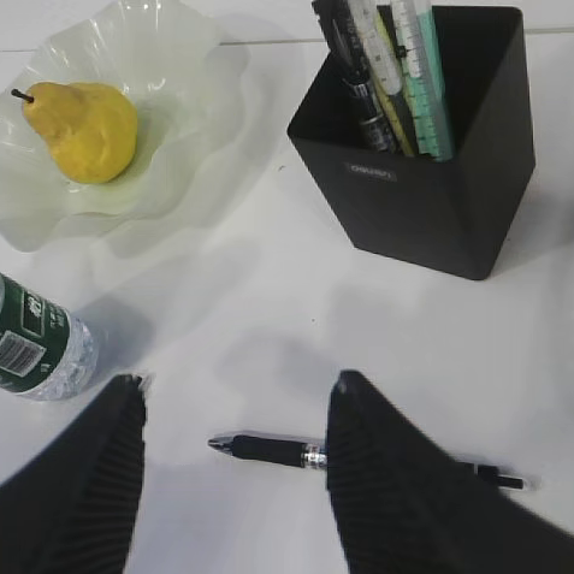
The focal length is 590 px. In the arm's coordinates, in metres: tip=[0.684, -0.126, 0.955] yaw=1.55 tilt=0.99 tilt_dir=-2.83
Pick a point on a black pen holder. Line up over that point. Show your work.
Black pen holder: pixel (438, 191)
Spot straight below the gripper: (400, 489)
Offset right in the picture ≈ 0.044 m
Offset up in the picture ≈ 0.096 m
Picture right, in the arm's axes = (cos(yaw), sin(yaw)) = (cos(1.55), sin(1.55)) = (0.021, 1.000)
Picture up, in the arm's axes = (-sin(yaw), cos(yaw)) = (-1.000, 0.021)
Move = offset right * picture right + offset up * picture up = 0.044 * (0.021, 1.000) + 0.096 * (-1.000, 0.021) = (-0.095, 0.046) m
Goal = tip + move = (0.684, -0.126) + (-0.095, 0.046) = (0.589, -0.080) m
Length of the move = sqrt((-0.095)^2 + 0.046^2) = 0.106 m
Lined up before moving (within 0.02 m)? 0.106 >= 0.02, so no
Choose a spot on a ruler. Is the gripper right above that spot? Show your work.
Ruler: pixel (424, 74)
Spot straight below the gripper: (400, 489)
Offset right in the picture ≈ 0.048 m
Offset up in the picture ≈ 0.156 m
Picture right, in the arm's axes = (cos(yaw), sin(yaw)) = (cos(1.55), sin(1.55)) = (0.021, 1.000)
Picture up, in the arm's axes = (-sin(yaw), cos(yaw)) = (-1.000, 0.021)
Move = offset right * picture right + offset up * picture up = 0.048 * (0.021, 1.000) + 0.156 * (-1.000, 0.021) = (-0.155, 0.051) m
Goal = tip + move = (0.684, -0.126) + (-0.155, 0.051) = (0.529, -0.075) m
Length of the move = sqrt((-0.155)^2 + 0.051^2) = 0.163 m
Lined up (within 0.02 m)? 0.163 >= 0.02, so no
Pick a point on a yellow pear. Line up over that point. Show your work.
Yellow pear: pixel (83, 131)
Spot straight below the gripper: (400, 489)
Offset right in the picture ≈ -0.176 m
Offset up in the picture ≈ 0.241 m
Picture right, in the arm's axes = (cos(yaw), sin(yaw)) = (cos(1.55), sin(1.55)) = (0.021, 1.000)
Picture up, in the arm's axes = (-sin(yaw), cos(yaw)) = (-1.000, 0.021)
Move = offset right * picture right + offset up * picture up = -0.176 * (0.021, 1.000) + 0.241 * (-1.000, 0.021) = (-0.245, -0.171) m
Goal = tip + move = (0.684, -0.126) + (-0.245, -0.171) = (0.439, -0.297) m
Length of the move = sqrt((-0.245)^2 + (-0.171)^2) = 0.299 m
Lined up before moving (within 0.02 m)? 0.299 >= 0.02, so no
